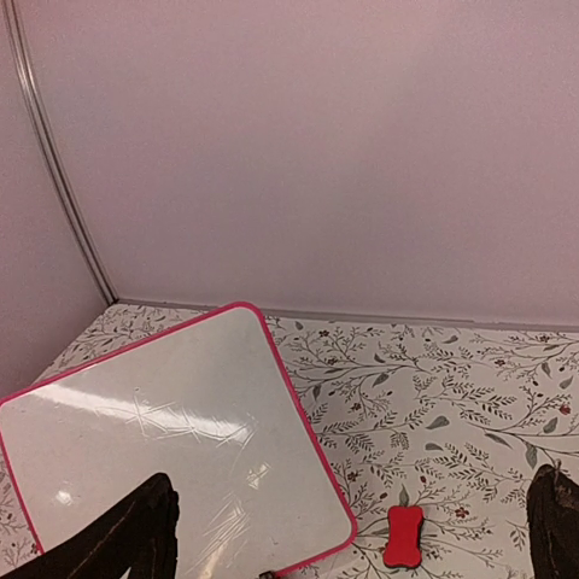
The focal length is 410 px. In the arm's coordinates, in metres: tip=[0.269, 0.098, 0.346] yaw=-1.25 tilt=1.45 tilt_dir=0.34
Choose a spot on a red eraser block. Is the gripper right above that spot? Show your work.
Red eraser block: pixel (405, 519)
Going straight down, the gripper lands: below the picture
Offset right in the picture ≈ 0.005 m
Offset up in the picture ≈ 0.142 m
Picture right, in the arm's axes = (cos(yaw), sin(yaw)) = (cos(-1.25), sin(-1.25)) = (0.315, -0.949)
Picture up, in the arm's axes = (-sin(yaw), cos(yaw)) = (0.949, 0.315)
Move = offset right × picture right + offset up × picture up = 0.005 × (0.315, -0.949) + 0.142 × (0.949, 0.315) = (0.136, 0.040) m
Target = tip + move = (0.269, 0.098) + (0.136, 0.040) = (0.405, 0.138) m
Distance to move = √(0.136² + 0.040²) = 0.142 m
Lined up (within 0.02 m)? 0.142 ≥ 0.02, so no
